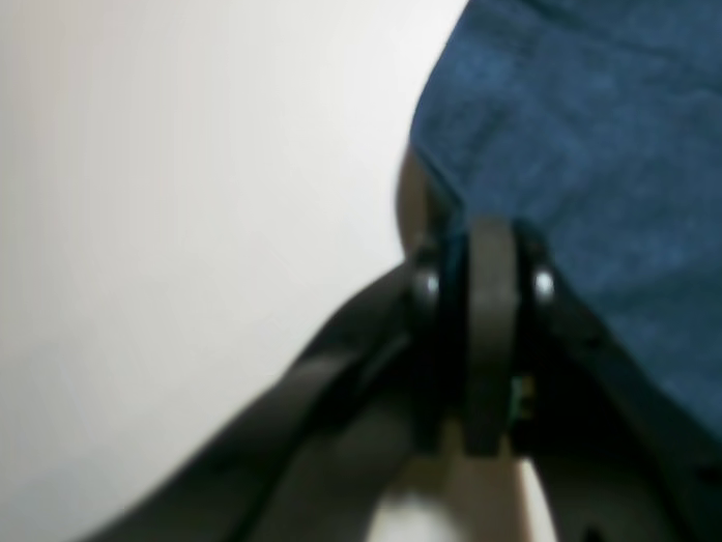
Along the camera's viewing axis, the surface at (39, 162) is 0.135 m out.
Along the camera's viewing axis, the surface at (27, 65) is 0.142 m out.
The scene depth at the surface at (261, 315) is 0.118 m.
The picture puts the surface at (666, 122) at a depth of 0.114 m.
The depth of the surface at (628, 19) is 0.119 m.
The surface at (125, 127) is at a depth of 0.133 m.
